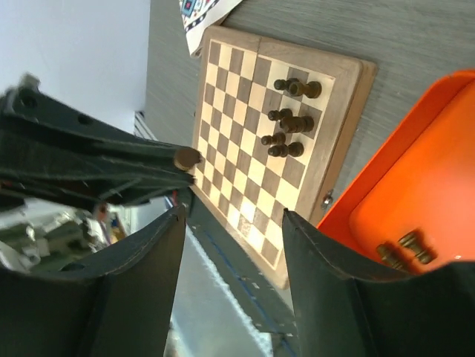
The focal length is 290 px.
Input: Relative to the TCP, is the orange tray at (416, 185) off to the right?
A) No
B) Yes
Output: B
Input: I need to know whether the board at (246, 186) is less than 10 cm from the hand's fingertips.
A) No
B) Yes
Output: A
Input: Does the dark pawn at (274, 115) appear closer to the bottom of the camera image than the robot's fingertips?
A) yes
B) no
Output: B
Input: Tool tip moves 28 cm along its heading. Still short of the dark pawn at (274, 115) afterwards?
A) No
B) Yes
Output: A
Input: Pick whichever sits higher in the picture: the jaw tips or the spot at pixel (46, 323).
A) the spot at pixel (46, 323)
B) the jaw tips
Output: B
